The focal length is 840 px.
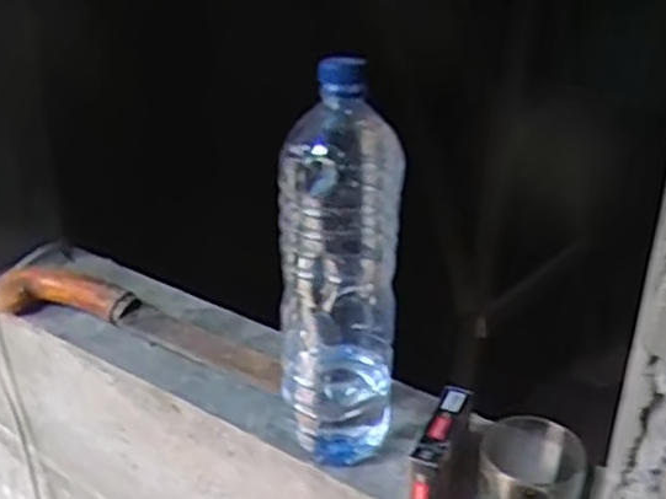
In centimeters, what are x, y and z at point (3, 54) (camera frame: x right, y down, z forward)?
(-33.2, -19.6, 85.1)

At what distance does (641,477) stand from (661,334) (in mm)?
98

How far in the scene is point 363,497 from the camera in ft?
2.149

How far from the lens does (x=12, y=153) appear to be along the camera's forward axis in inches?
36.03

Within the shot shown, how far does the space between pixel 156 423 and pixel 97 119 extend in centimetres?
31.5

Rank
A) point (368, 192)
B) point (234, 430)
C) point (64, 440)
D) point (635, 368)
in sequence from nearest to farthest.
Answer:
point (635, 368) < point (368, 192) < point (234, 430) < point (64, 440)

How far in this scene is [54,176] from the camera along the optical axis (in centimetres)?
95.8

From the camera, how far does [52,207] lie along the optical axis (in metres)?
0.980

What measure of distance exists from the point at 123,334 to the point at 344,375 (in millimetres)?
251

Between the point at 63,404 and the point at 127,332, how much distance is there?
0.390 feet

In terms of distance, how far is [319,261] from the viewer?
0.593 m

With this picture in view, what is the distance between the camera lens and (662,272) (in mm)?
441

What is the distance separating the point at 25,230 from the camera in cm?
96.8

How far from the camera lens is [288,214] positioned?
0.589 m

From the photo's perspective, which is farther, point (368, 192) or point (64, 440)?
point (64, 440)

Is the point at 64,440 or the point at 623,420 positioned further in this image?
the point at 64,440

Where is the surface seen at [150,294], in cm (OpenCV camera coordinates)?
(-20.5, 5.1, 95.1)

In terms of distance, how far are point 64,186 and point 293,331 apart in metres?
0.440

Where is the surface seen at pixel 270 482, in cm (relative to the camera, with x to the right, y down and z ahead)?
(-5.4, 19.9, 71.9)

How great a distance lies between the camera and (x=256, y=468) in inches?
28.44

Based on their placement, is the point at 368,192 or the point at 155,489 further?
the point at 155,489

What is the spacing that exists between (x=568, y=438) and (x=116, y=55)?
0.528 metres

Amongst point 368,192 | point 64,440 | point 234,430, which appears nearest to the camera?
point 368,192
